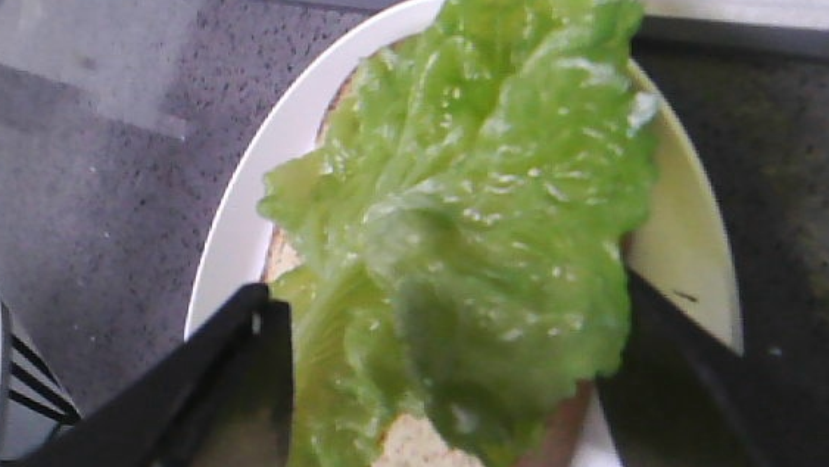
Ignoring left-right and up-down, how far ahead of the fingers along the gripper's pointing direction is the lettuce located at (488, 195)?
1.4 cm

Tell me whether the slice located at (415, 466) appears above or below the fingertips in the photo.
below

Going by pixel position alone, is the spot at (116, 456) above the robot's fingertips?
no

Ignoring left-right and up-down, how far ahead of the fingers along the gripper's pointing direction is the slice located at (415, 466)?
2.9 cm

